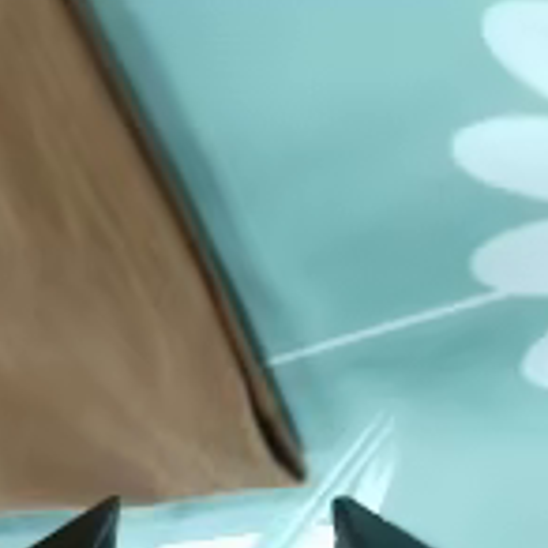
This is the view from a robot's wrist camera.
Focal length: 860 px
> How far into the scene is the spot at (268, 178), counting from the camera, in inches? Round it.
Looks like 7 in.
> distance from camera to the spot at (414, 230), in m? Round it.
Maybe 0.17 m.
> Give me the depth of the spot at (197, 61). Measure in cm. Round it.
Depth: 18 cm.
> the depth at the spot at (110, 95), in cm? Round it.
Estimated at 19 cm.
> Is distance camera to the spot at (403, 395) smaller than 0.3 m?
yep
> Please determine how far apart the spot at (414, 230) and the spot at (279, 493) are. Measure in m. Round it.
That's roughly 0.08 m.
